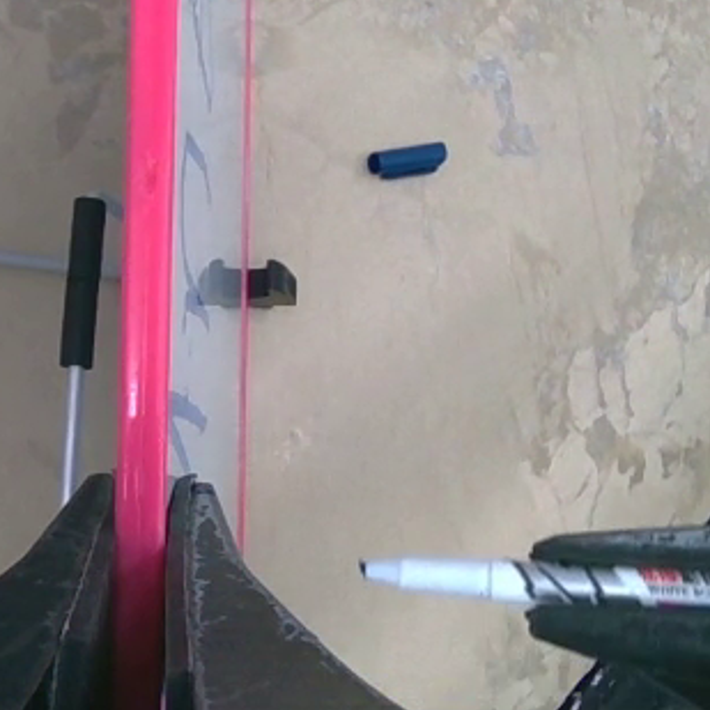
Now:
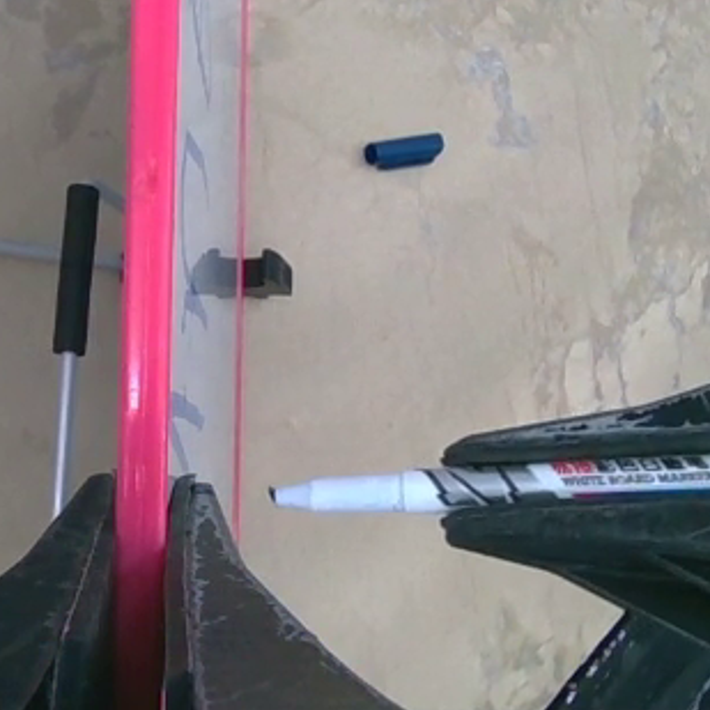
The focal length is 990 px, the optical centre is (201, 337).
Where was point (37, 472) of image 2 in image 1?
[43, 483]
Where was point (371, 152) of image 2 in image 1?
[374, 162]
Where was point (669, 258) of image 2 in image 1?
[672, 266]
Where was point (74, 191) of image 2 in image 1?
[81, 205]
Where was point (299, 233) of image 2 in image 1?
[303, 242]
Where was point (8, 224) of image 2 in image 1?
[12, 235]
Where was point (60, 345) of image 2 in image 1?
[67, 359]
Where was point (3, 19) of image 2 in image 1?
[7, 30]
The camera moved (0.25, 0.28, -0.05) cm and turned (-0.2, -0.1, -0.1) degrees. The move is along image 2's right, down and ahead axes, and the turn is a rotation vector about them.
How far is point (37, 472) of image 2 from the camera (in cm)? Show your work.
In image 1: (43, 483)
Lens distortion: small
Corrected for the turn = (43, 483) rotated by (0.2, 0.1, 0.1) degrees = (45, 479)
Shift in x = 45 - 37 = 8 px, too small to triangulate
Depth ≈ 39.3 cm
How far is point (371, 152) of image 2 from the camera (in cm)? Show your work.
In image 1: (374, 162)
Lens distortion: small
Corrected for the turn = (374, 162) rotated by (0.2, 0.1, 0.1) degrees = (376, 159)
Shift in y = 159 - 152 = 7 px, too small to triangulate
Depth ≈ 47.5 cm
